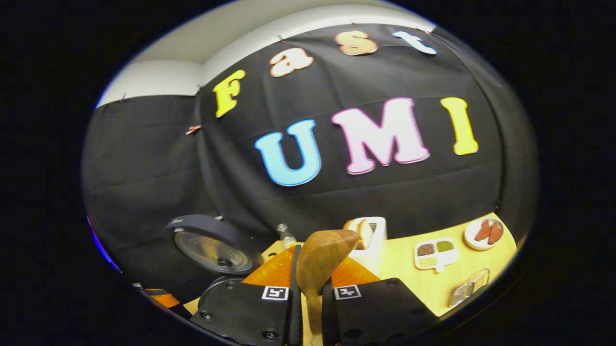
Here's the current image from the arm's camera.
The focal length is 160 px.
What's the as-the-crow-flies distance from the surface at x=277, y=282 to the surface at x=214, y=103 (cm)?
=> 128.9 centimeters
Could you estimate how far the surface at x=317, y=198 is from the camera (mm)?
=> 702 millimeters
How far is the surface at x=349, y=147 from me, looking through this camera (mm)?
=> 612 millimeters
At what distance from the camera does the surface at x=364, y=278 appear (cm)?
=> 7.2 centimeters
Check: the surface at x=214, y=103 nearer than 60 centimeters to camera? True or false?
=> false
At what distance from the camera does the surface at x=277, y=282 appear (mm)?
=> 71 millimeters
